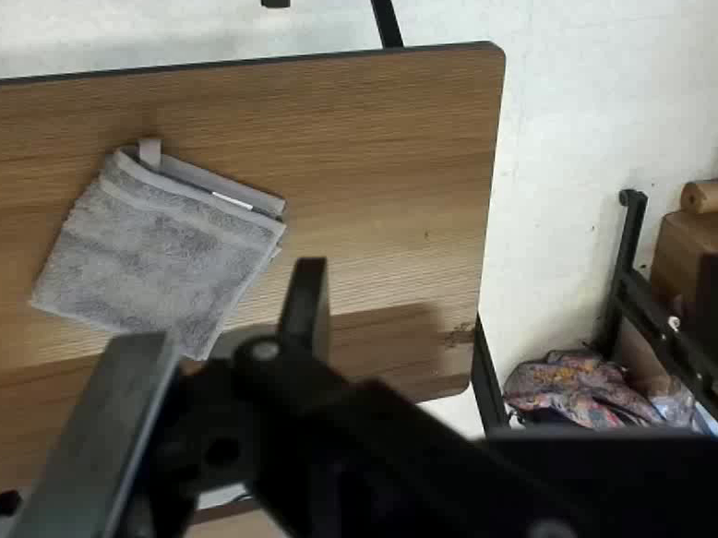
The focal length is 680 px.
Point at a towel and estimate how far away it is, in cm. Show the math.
Position in the image: (173, 232)
Edge pixels: (71, 212), (243, 293)
Span in the image = √((243 - 71)² + (293 - 212)²) = 190 px
Physical span ≈ 16.8 cm
Distance from the camera = focal length × physical span / span in the image = 680 × 16.8 / 190 = 60.1 cm
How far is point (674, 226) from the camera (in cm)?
166.1
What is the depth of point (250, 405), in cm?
10.8
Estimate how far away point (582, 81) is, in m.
1.454
